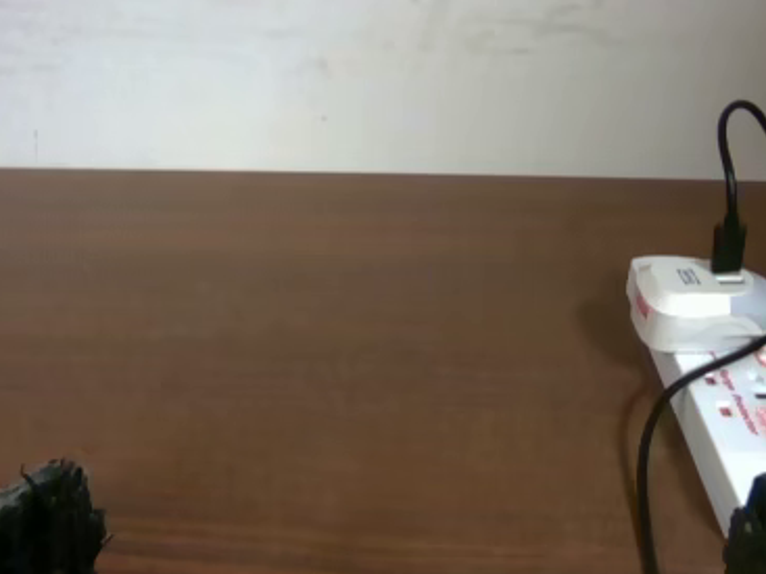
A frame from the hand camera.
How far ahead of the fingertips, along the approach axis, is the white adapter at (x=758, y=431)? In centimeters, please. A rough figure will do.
approximately 17 cm

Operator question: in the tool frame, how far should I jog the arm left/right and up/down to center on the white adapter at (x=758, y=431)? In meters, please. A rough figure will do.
right 0.15 m, then down 0.13 m

